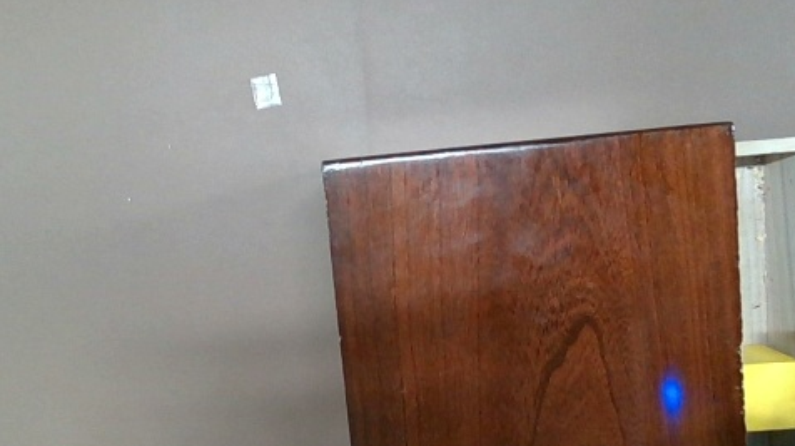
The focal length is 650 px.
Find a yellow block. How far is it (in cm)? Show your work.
Location: (774, 376)
Edges: (774, 349), (774, 430)
Span in pixels = 430 − 349 = 81 px
Real span ≈ 5.7 cm
Depth = focal length × real span ÷ span in pixels = 650 × 5.7 ÷ 81 = 45.7 cm
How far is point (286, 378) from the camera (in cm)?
63.1
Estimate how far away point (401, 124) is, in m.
0.606
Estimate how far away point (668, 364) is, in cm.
41.3
